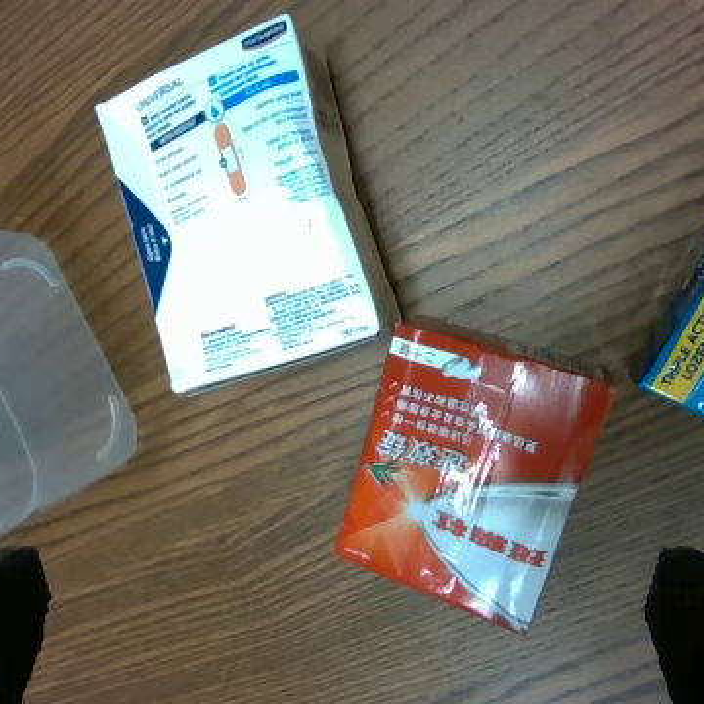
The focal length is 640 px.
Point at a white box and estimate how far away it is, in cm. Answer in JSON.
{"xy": [223, 135], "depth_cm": 21.0}
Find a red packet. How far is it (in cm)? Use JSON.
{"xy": [489, 419], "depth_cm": 20.2}
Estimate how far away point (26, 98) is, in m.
0.281
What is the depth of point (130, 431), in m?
0.267
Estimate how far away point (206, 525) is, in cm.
27.5
